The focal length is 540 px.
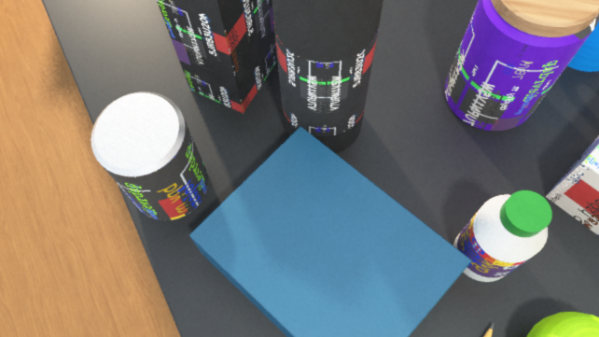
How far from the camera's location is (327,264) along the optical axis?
0.412m

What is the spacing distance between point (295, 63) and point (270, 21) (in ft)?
0.404

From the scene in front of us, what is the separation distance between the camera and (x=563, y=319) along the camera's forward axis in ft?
1.308

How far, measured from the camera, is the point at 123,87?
55.2 centimetres

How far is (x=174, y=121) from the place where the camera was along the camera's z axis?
407 millimetres

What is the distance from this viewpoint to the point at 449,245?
417mm

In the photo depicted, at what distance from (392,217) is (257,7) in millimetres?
209

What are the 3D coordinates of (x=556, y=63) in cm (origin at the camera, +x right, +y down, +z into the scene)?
(19.3, -8.0, 42.1)

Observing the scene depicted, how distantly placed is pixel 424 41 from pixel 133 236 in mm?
1013

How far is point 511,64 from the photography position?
16.78 inches

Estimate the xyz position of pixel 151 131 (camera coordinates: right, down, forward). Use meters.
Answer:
(-0.113, -0.029, 0.404)

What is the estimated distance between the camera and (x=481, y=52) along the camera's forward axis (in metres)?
0.440

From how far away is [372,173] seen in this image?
0.506 meters

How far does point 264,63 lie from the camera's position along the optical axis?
530 millimetres

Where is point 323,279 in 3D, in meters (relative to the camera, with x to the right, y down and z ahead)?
(0.018, 0.084, 0.407)
